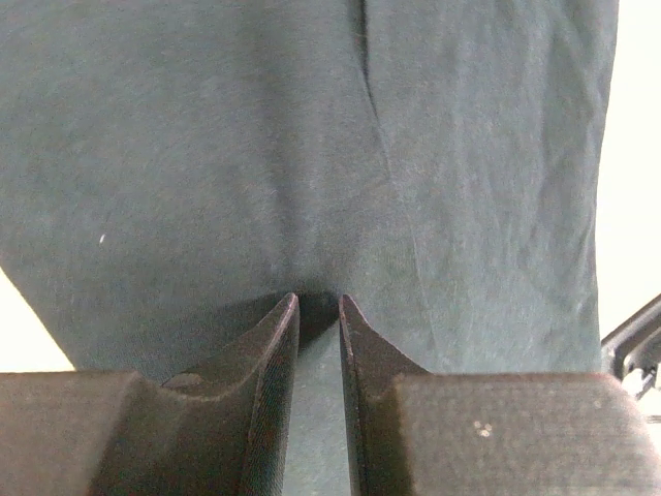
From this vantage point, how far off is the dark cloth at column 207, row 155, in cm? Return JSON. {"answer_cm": 12.2}
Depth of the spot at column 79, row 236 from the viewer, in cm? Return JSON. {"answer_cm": 11.3}
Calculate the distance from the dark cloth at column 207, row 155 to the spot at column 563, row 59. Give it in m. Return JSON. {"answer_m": 0.166}
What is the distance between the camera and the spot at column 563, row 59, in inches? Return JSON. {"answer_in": 7.2}
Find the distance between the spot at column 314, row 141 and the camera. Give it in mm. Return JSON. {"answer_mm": 138}
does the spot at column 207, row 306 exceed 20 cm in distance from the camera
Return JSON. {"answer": false}
